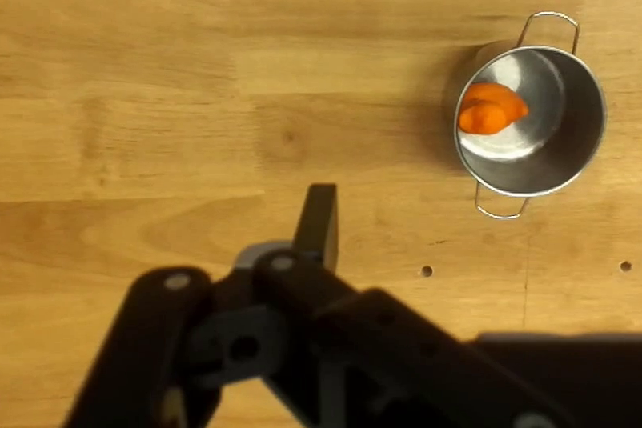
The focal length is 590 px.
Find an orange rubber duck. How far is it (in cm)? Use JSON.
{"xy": [494, 106], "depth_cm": 39.3}
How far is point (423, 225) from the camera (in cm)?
44.9
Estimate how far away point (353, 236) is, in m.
0.450
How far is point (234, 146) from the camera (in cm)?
42.8
